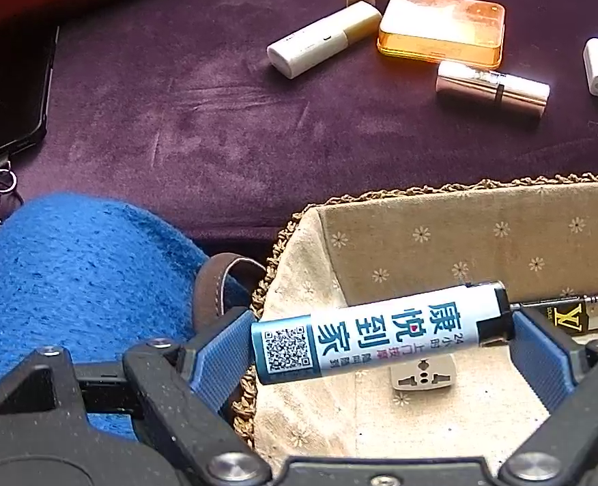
Prompt: I'm trying to figure out if point (x=217, y=370) or point (x=439, y=34) is closer to the camera. Which?
(A) point (x=217, y=370)
(B) point (x=439, y=34)
Response: (A)

Prompt: What distance separates point (x=417, y=166) from point (x=495, y=117)?
(A) 60 mm
(B) 9 mm
(C) 16 mm
(D) 31 mm
Response: (A)

Prompt: Give me the depth of point (x=417, y=166).
(A) 415 mm
(B) 189 mm
(C) 280 mm
Response: (C)

Prompt: closer to camera: point (x=495, y=117) or point (x=539, y=373)?
(A) point (x=495, y=117)
(B) point (x=539, y=373)
Response: (B)

Prompt: Distance of point (x=539, y=373) relative to point (x=433, y=351)?
(A) 147 mm
(B) 319 mm
(C) 31 mm
(D) 68 mm
Response: (C)

Prompt: What depth would a depth sensor at the camera report for point (x=92, y=288)?
(A) 164 mm
(B) 76 mm
Response: (A)

Prompt: How far from the camera would you say point (x=433, y=351) is?
(A) 133 mm
(B) 196 mm
Response: (A)

